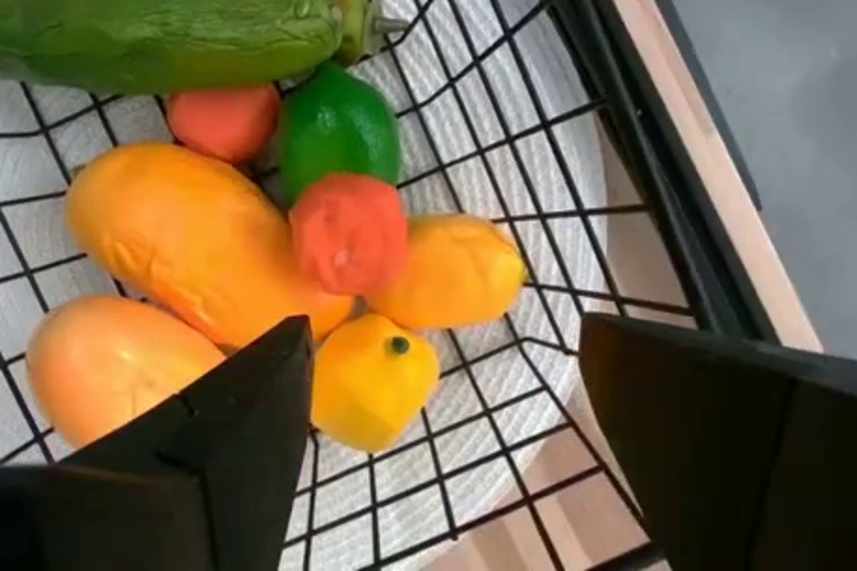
### To tow the cucumber toward the nearer side edge of the picture, do you pull it left?
yes

### If the photo were mistakenly rotated 180 degrees and then flipped left-to-right, which side of centre would the cucumber be on, left or right?
left

